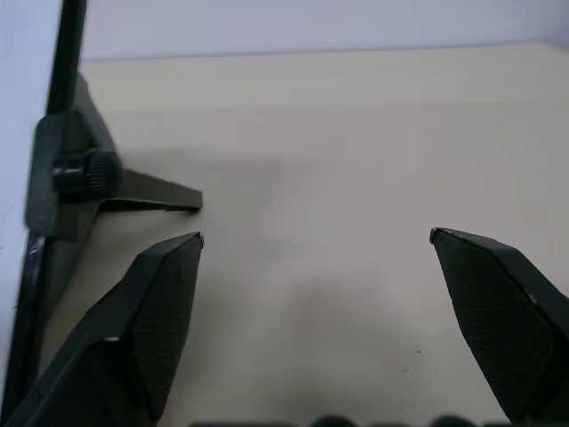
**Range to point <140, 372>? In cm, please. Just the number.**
6.2

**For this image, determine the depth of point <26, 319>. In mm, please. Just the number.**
94

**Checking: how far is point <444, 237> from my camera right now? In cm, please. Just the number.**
9.7

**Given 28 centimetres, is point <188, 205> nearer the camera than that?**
yes

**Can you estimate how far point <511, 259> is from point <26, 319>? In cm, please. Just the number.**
12.1

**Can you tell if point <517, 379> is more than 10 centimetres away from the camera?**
no

